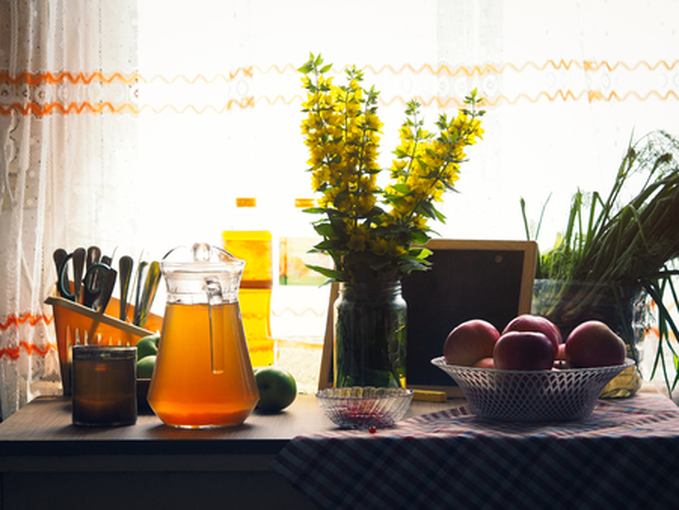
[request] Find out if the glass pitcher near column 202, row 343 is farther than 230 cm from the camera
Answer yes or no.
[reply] No.
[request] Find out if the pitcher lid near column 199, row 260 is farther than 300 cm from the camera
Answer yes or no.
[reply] No.
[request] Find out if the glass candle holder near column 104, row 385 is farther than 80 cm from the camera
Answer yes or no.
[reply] Yes.
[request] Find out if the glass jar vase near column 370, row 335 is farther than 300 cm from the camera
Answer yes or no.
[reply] No.
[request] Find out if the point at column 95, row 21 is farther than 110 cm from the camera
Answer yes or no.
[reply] Yes.
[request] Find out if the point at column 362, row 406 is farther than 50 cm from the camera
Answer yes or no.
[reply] Yes.
